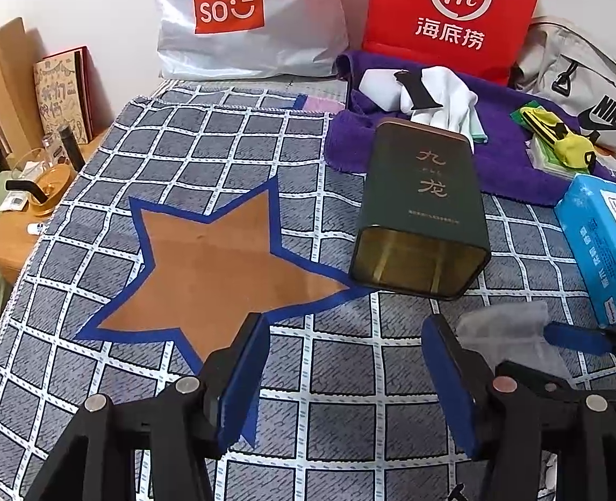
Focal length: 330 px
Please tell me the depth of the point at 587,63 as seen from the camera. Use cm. Estimated at 30.6 centimetres.
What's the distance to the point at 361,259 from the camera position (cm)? It's 20.2 centimetres away.
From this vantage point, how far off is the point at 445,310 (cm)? Roughly 21.2 centimetres.
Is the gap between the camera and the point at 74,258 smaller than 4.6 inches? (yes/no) no
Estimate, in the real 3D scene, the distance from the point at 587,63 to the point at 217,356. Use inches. Close to 23.3 inches.
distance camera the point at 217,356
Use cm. That's 9.4 centimetres.
